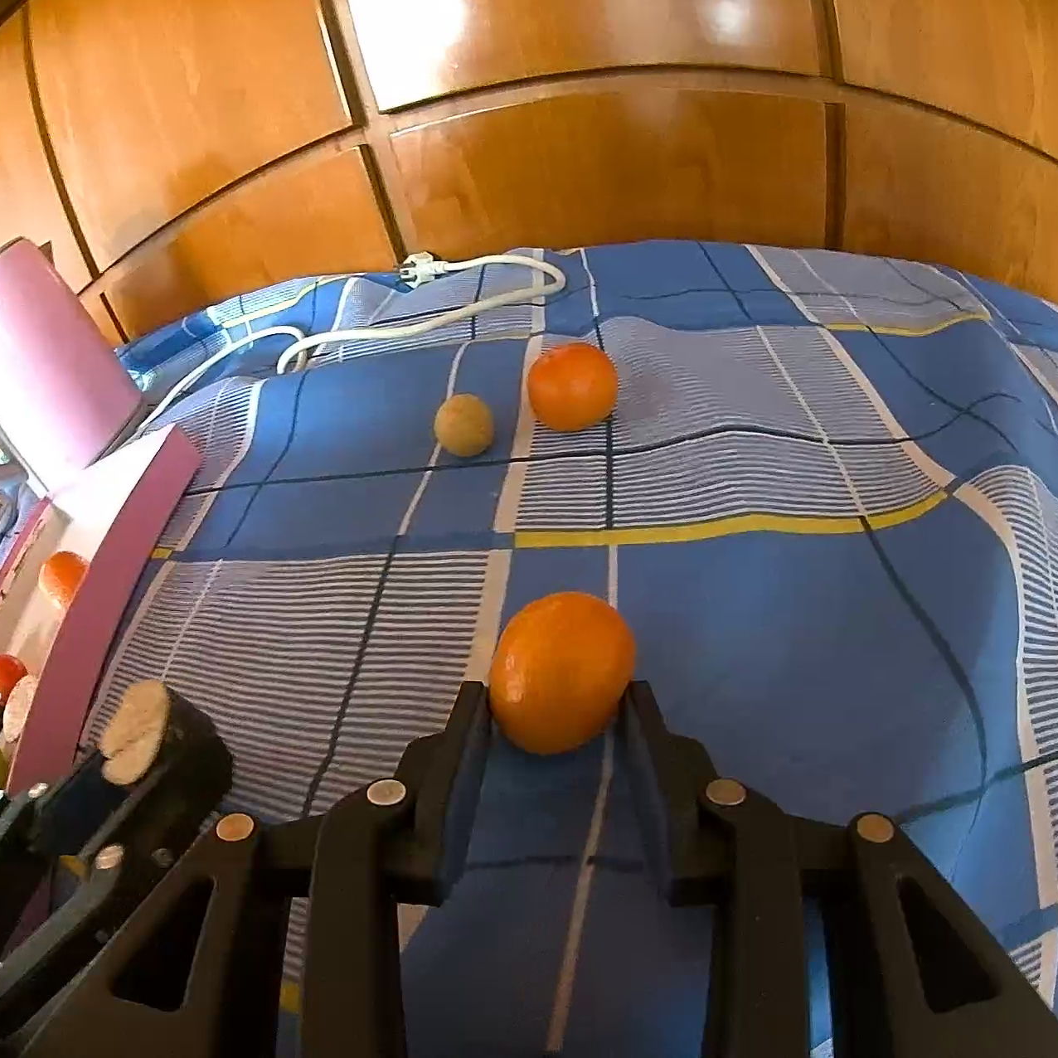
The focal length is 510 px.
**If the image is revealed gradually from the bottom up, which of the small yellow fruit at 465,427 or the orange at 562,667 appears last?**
the small yellow fruit

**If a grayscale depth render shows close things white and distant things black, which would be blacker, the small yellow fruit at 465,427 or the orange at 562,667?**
the small yellow fruit

